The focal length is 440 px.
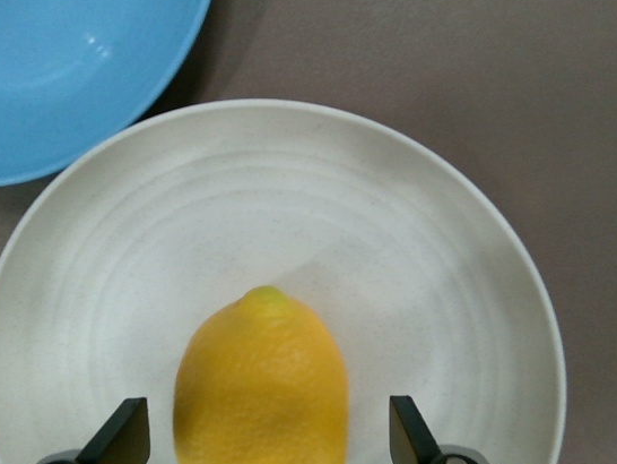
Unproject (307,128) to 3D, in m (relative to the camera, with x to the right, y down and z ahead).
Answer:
(0.000, -0.036, 0.154)

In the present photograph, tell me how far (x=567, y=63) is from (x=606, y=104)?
2.2 centimetres

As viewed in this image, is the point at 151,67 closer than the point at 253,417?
No

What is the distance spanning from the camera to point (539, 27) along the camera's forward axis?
171mm

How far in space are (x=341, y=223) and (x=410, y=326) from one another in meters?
0.050

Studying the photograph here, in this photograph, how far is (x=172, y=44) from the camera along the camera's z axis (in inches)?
6.01

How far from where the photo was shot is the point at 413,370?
178 millimetres

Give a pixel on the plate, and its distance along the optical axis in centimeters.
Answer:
[453, 281], 16.6 centimeters

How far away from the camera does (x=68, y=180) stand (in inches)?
5.99

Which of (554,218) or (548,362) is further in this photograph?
(554,218)

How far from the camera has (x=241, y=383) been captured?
0.137 m

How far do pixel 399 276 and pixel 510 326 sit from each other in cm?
4.4

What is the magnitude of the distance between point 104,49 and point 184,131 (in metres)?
0.053

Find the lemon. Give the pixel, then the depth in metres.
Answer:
(261, 409), 0.135 metres

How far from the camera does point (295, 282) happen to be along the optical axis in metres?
0.178

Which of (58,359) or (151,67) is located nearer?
(151,67)

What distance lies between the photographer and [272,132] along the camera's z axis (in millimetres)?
156

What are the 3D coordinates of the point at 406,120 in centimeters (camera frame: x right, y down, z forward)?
(3.9, -4.5, 17.8)

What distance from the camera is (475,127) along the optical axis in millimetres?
177
